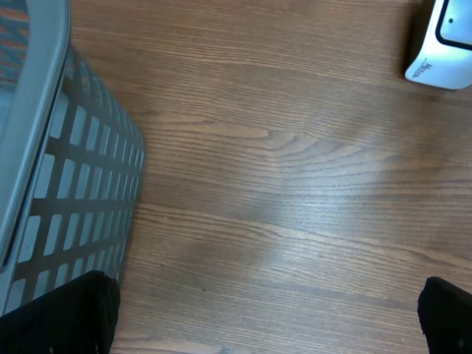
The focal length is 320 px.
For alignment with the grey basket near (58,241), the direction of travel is left.
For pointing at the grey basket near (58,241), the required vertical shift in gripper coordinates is down.
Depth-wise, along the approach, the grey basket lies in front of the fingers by 4 in.
